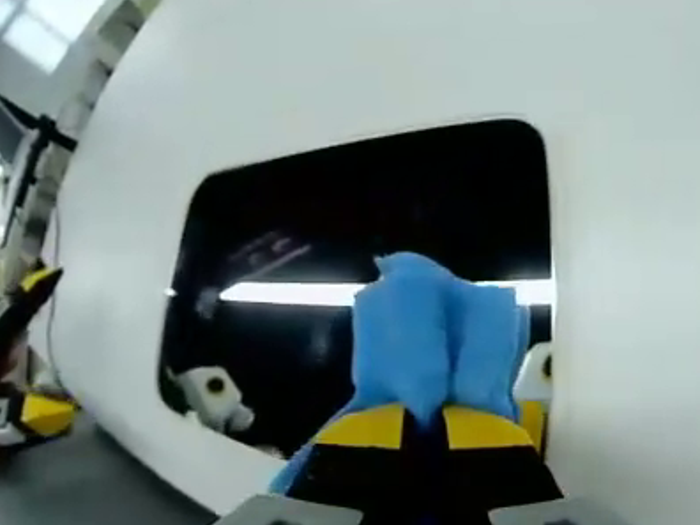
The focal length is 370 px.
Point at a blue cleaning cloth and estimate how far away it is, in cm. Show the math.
Pixel: (439, 338)
Edge pixels: (355, 335), (521, 357)
Size in pixels = √((521 - 355)² + (357 - 335)²) = 167 px
Real size ≈ 5.4 cm
Distance = focal length × real size / size in pixels = 370 × 5.4 / 167 = 12.0 cm
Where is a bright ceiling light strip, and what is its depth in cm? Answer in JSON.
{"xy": [532, 292], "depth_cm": 12.8}
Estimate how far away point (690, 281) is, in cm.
11.2
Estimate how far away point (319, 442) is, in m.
0.084
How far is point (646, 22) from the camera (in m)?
0.151
